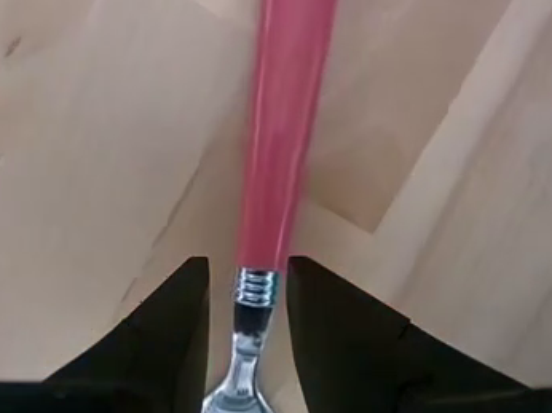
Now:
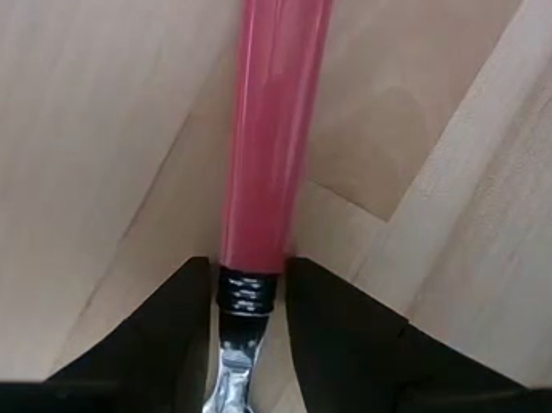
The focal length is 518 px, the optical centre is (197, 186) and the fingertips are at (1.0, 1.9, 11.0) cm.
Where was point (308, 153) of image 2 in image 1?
[307, 174]
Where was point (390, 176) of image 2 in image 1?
[374, 195]
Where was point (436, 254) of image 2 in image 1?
[412, 259]
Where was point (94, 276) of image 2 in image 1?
[132, 271]
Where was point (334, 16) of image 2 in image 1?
[328, 67]
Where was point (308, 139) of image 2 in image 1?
[308, 165]
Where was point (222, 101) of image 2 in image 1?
[238, 133]
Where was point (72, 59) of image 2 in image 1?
[118, 99]
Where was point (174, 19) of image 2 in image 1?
[201, 69]
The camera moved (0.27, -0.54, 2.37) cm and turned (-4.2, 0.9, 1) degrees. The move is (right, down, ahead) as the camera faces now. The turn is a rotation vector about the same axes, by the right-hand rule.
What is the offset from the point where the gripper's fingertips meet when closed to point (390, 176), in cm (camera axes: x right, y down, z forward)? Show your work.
In image 1: (374, 195)
Lens distortion: small
Corrected for the turn = (374, 195) rotated by (4.2, -0.9, -1) degrees = (365, 154)
Parallax in x = 365 - 390 = -25 px
Pixels from centre = 365 - 197 = 168 px
Depth = (focal length × move right - pixels from centre × move ahead) / parallax = (518 × 0.27 - 168 × 2.37) / (-25) = (139.86 - 398.16) / (-25) = -258.3 / (-25) = 10.3 cm
Right of the camera = (x - centre x) × depth / focal length = (390 - 197) × 10.3 / 518 = 3.8 cm
Down from the camera = (y - centre y) × depth / focal length = (176 - 186) × 10.3 / 518 = -0.2 cm
Offset = (right, down, depth) - fingertips = (3.8, -0.2, 10.3) - (1.0, 1.9, 11.0) = (2.8, -2.1, -0.7) cm
If I closed now, would that point be between the fingertips? no
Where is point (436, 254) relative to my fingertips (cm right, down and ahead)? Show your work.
In image 1: (412, 259)
Lens distortion: small
Corrected for the turn = (412, 259) rotated by (4.2, -0.9, -1) degrees = (402, 217)
Parallax in y = 217 - 254 = -37 px
Pixels from centre = 217 - 186 = 31 px
Depth = (focal length × move down - pixels from centre × move ahead) / parallax = (518 × (-0.54) - 31 × 2.37) / (-37) = (-279.72 - 73.47) / (-37) = -353.19 / (-37) = 9.5 cm
Right of the camera = (x - centre x) × depth / focal length = (436 - 197) × 9.5 / 518 = 4.4 cm
Down from the camera = (y - centre y) × depth / focal length = (254 - 186) × 9.5 / 518 = 1.2 cm
Offset = (right, down, depth) - fingertips = (4.4, 1.2, 9.5) - (1.0, 1.9, 11.0) = (3.4, -0.7, -1.5) cm
If I closed now, would that point be between the fingertips? maybe
